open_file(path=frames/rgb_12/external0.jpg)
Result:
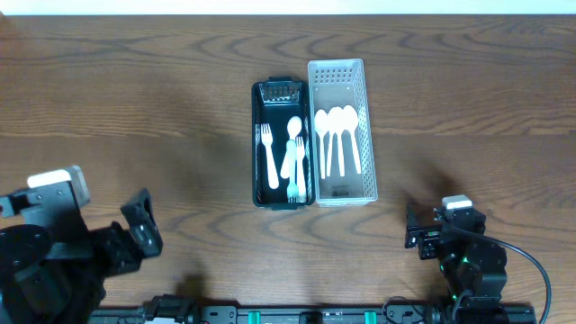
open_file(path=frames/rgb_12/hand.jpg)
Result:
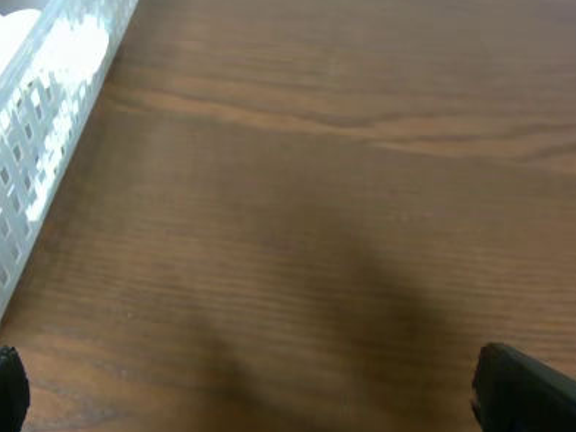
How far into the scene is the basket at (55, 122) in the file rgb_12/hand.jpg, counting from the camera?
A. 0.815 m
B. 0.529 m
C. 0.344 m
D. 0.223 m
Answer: D
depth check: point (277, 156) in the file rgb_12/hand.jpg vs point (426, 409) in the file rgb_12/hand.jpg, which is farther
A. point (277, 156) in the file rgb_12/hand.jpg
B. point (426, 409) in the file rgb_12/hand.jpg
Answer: A
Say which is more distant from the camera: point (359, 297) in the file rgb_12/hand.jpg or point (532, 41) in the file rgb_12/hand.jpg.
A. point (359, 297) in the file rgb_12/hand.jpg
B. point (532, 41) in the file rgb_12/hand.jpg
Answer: B
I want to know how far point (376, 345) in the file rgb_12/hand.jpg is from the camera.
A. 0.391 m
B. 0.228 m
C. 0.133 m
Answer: B
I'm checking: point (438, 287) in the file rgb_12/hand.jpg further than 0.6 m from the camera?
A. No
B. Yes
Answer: A
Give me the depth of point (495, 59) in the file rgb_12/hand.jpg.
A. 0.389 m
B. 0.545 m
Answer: A
